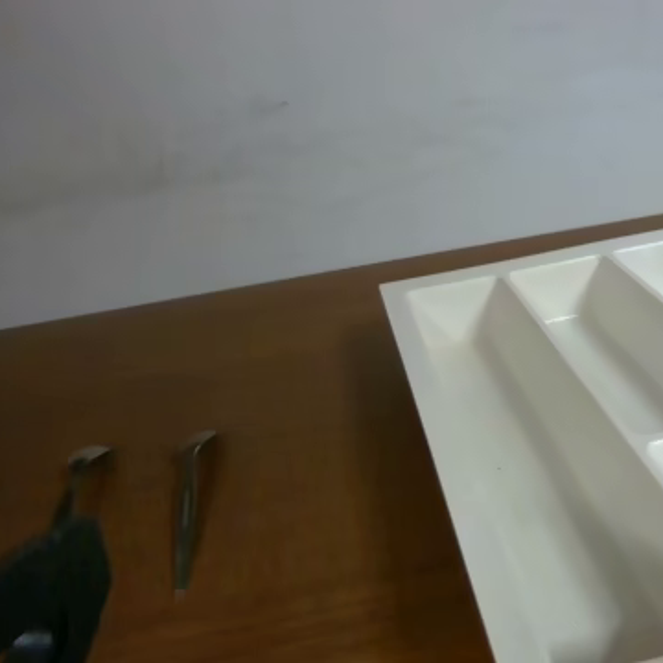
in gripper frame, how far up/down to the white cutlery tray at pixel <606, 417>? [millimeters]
down: 95 millimeters
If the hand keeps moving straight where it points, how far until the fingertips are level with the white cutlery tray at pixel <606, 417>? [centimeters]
roughly 17.6 centimeters
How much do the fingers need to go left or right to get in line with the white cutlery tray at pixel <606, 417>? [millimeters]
right: 105 millimeters
